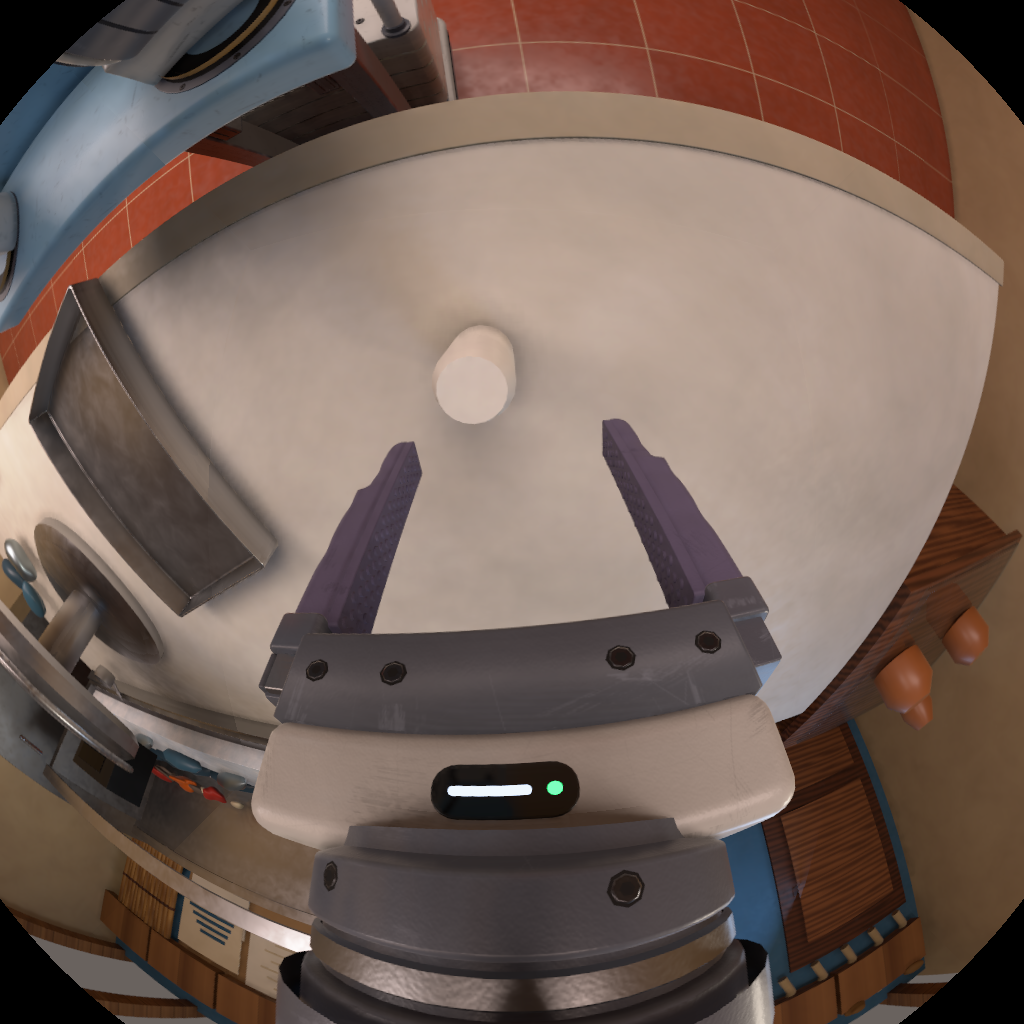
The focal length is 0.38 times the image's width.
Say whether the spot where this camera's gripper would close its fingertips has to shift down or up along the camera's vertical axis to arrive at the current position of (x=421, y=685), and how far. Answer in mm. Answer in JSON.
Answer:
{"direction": "down", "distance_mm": 56}

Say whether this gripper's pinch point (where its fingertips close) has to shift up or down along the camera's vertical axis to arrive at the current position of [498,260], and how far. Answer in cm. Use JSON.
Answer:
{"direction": "up", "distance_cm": 22.6}

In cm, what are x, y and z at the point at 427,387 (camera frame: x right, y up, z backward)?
(-9.5, 14.0, -41.3)

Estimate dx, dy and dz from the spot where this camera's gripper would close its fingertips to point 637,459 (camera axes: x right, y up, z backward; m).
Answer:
(0.044, -0.011, 0.040)

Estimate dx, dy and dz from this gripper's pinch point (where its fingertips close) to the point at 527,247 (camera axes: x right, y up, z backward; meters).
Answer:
(0.017, 0.237, -0.160)

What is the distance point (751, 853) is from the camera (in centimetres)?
133.5

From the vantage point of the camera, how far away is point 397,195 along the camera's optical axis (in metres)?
0.287

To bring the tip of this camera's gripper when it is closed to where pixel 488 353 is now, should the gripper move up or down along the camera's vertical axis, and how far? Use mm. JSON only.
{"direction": "up", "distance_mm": 93}

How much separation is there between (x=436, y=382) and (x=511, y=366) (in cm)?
6.1

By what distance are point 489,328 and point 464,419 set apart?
0.127m

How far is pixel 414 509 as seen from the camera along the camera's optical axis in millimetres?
509

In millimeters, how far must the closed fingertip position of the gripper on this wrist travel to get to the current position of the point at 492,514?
351

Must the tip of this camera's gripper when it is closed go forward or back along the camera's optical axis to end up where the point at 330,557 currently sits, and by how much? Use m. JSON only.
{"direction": "back", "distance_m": 0.064}

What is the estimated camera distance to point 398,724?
0.050 meters

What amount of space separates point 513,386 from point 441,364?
0.060 m

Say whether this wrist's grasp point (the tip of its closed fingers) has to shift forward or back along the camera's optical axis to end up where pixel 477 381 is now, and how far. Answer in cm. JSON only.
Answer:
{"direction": "forward", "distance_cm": 11.8}

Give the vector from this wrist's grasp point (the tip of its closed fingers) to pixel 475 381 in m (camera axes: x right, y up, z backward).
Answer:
(-0.027, 0.071, -0.118)

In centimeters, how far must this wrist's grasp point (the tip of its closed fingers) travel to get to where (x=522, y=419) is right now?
28.4

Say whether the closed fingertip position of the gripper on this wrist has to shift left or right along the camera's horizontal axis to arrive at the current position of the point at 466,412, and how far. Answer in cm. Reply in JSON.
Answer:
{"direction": "left", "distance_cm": 3.5}

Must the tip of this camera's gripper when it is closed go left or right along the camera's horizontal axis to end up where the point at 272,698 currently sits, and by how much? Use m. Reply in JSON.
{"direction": "left", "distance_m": 0.050}
